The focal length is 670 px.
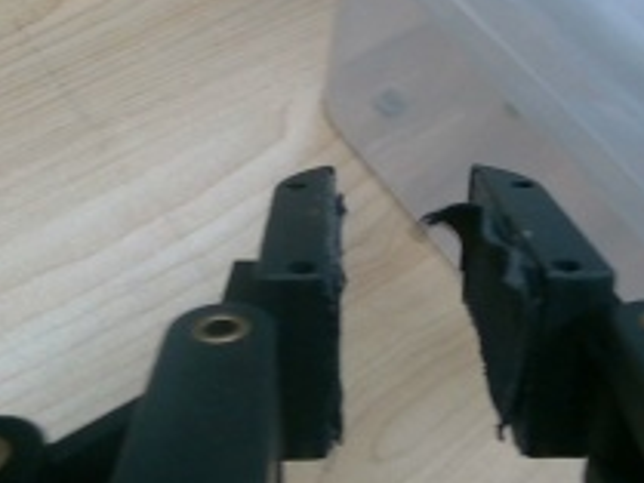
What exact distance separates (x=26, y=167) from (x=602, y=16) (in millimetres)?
197

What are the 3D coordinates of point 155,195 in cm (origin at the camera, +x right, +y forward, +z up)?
(-6.0, 24.6, 1.7)

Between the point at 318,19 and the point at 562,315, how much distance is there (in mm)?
239

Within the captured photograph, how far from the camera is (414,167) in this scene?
9.22 inches

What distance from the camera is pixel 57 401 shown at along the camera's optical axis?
21.1 centimetres

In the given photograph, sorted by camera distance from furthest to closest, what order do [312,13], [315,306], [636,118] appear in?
[312,13]
[636,118]
[315,306]

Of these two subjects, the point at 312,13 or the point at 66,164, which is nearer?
the point at 66,164

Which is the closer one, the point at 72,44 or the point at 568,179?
the point at 568,179

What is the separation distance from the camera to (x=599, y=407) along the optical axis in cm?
7.9

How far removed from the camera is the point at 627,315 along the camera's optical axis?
0.246ft

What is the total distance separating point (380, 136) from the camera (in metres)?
0.242

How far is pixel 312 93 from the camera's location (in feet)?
0.901

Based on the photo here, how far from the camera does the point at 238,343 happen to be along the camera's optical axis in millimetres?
73

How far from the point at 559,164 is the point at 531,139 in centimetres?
1.0

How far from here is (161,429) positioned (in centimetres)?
6.1

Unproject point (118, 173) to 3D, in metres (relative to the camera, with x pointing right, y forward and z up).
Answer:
(-0.074, 0.249, 0.025)

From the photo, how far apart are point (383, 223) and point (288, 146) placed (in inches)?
1.90

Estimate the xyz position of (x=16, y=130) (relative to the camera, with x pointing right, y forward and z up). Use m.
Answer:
(-0.112, 0.252, 0.041)

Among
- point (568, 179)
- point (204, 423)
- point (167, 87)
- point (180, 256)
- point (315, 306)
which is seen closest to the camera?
point (204, 423)

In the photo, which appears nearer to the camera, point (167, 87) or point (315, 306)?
point (315, 306)

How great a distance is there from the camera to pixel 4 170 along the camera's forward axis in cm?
24.4

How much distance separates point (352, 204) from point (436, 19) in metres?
0.093

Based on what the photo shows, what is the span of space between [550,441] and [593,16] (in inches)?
4.33
